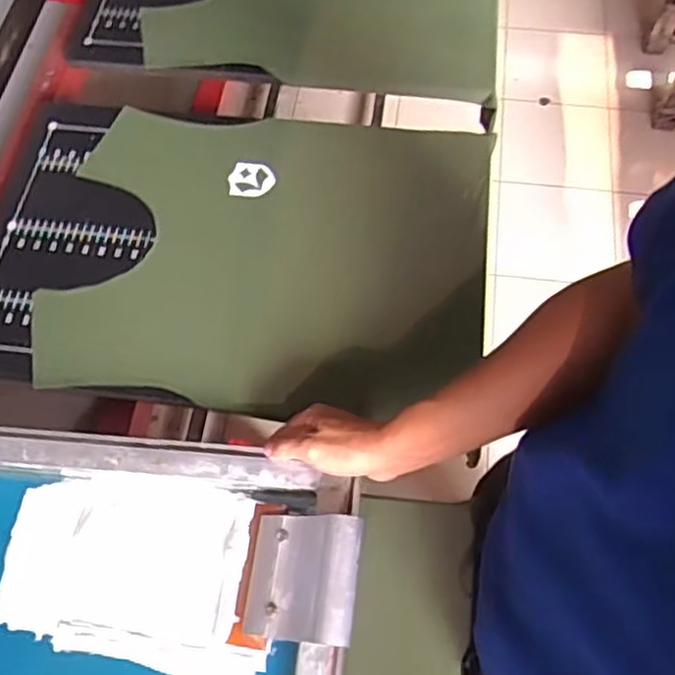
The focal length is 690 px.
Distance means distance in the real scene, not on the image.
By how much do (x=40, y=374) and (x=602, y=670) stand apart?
612mm

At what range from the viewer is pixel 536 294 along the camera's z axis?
6.107ft

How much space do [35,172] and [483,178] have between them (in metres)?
0.585

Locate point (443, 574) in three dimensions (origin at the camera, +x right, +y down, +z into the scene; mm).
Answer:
(101, 224, 648)

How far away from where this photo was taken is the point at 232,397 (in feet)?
2.450

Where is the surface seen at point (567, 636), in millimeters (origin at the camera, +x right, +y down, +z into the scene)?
(137, 178, 409)

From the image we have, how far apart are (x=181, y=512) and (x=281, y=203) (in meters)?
0.391

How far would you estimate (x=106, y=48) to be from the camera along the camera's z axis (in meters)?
0.994

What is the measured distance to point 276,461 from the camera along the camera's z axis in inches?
25.21

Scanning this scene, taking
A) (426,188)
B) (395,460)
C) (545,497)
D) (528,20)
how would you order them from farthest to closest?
(528,20)
(426,188)
(395,460)
(545,497)

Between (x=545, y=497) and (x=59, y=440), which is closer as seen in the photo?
(x=545, y=497)

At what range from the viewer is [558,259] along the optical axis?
1.888 meters

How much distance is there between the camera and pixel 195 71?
979 millimetres

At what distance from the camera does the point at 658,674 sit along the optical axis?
316mm

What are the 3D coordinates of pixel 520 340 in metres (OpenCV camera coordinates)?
(0.149, 0.003, 0.560)

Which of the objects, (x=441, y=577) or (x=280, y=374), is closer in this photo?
(x=441, y=577)

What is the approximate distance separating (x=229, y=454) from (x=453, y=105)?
0.609 meters

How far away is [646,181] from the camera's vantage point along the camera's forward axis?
2.144 meters

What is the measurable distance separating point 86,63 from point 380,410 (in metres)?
0.680

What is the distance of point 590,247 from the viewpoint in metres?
1.893

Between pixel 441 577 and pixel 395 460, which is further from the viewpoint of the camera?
pixel 441 577

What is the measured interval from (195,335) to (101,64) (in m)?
0.480

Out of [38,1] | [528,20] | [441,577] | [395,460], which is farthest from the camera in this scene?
[528,20]
